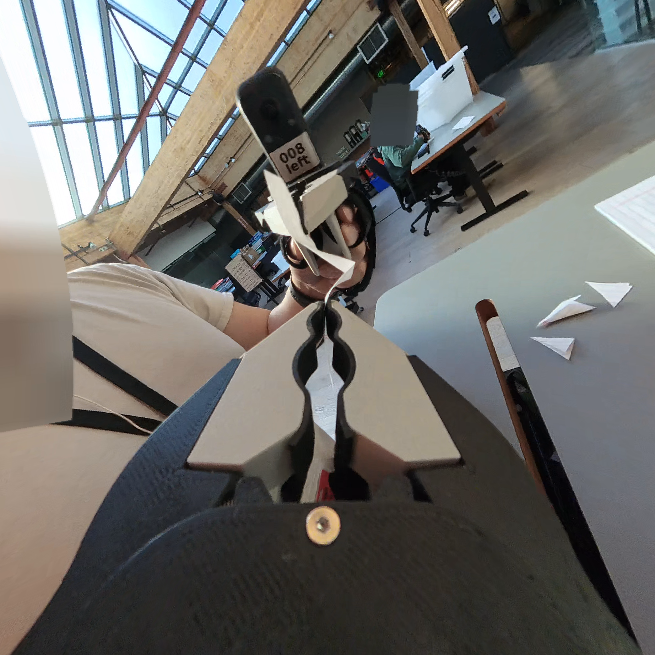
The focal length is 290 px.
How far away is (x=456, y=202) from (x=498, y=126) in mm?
2345

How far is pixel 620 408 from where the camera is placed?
19.2 cm

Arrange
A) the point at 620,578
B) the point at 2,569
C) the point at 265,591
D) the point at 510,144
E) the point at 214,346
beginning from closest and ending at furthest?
the point at 265,591 < the point at 620,578 < the point at 2,569 < the point at 214,346 < the point at 510,144

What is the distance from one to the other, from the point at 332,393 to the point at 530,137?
3.560m

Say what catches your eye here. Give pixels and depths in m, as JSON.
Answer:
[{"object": "thin white paper strip", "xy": [308, 240], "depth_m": 0.158}]

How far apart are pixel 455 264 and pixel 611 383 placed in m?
0.281

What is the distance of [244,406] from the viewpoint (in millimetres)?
78

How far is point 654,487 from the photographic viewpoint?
0.520 ft

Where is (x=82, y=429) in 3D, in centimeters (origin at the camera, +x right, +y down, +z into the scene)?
(-19.8, 8.3, 23.3)

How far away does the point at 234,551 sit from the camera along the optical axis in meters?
0.047

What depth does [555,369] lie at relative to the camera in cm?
23.8

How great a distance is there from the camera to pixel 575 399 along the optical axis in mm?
212

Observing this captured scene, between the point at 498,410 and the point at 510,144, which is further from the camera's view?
the point at 510,144

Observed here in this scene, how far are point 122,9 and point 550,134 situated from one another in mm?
7088

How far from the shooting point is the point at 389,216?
4.779m

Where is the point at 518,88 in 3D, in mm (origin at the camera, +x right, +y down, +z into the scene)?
(3312, -4154, 4948)

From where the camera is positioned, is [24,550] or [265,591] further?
[24,550]

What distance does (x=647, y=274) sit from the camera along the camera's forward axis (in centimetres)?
24.1
